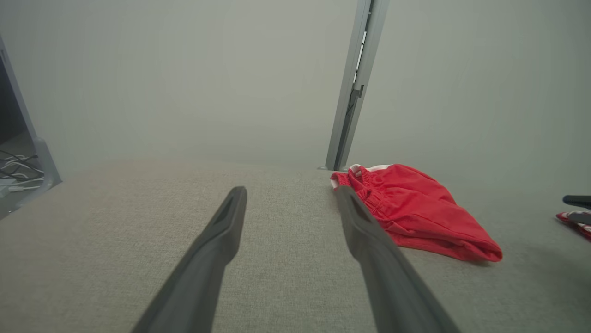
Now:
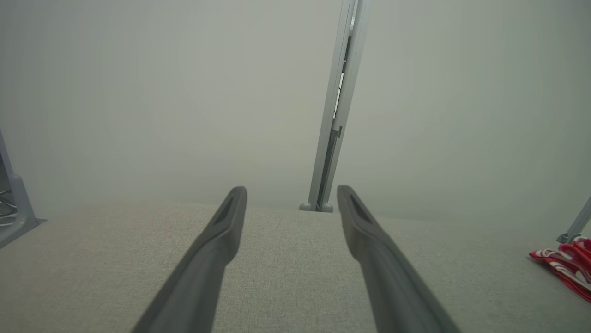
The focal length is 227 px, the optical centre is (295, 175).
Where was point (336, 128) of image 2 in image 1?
[357, 87]
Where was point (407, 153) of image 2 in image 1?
[430, 116]
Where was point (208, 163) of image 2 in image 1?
[225, 125]
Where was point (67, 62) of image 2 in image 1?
[81, 21]
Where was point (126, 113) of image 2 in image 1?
[142, 74]
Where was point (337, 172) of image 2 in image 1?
[355, 136]
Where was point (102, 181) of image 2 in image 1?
[123, 145]
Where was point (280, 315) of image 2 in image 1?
[309, 256]
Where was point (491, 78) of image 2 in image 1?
[528, 34]
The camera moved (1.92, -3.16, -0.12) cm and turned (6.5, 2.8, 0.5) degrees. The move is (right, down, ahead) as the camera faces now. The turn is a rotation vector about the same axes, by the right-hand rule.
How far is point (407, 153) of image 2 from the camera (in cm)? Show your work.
Same point in image 1: (430, 116)
Lens distortion: small
Without the rotation = (430, 116) rotated by (-6.5, -2.8, -0.5) degrees = (412, 143)
Shift in y = 143 - 153 = -10 px
Pixels from centre = 143 - 175 = -32 px
Depth = (focal length × move down - pixels from centre × move ahead) / shift = (227 × (-3.16) - (-32) × (-0.12)) / (-10) = (-717.32 - 3.84) / (-10) = -721.16 / (-10) = 72.1 cm
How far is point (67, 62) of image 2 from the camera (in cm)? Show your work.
Same point in image 1: (81, 21)
Lens distortion: too large to triangulate
Depth by eye ≈ 57.1 cm
